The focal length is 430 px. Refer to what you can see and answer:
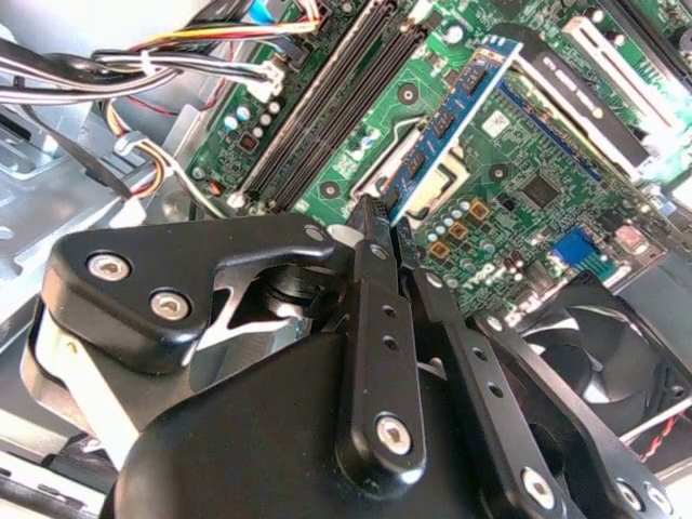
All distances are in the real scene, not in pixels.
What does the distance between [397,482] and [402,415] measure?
0.01m

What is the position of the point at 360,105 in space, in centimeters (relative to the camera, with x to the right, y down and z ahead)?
(0.9, -8.7, 24.7)

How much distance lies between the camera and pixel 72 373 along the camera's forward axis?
7.9 centimetres

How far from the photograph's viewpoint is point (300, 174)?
267 mm

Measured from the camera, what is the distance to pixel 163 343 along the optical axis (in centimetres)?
7.4

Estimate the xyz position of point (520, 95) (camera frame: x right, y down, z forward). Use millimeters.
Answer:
(89, -82, 216)

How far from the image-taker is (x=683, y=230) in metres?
0.20

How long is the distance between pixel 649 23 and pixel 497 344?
0.21m

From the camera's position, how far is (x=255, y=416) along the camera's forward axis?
6.8cm

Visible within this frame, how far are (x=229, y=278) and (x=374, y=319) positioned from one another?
0.04 meters

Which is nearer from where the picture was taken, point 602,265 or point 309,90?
point 309,90

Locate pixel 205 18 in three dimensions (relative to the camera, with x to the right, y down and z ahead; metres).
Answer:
(-0.061, -0.104, 0.186)

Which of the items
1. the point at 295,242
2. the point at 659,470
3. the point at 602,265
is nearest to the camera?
the point at 295,242

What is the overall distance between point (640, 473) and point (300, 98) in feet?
0.73

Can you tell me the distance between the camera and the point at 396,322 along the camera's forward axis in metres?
0.10

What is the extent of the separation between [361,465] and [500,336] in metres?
0.07

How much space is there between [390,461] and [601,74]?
243 mm

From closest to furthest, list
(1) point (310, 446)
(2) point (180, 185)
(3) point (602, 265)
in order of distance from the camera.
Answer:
1. (1) point (310, 446)
2. (3) point (602, 265)
3. (2) point (180, 185)

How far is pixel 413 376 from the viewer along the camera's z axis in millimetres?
82

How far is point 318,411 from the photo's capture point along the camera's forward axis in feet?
0.24

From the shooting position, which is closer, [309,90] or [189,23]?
[189,23]

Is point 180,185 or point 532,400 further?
point 180,185

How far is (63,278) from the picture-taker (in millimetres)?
74
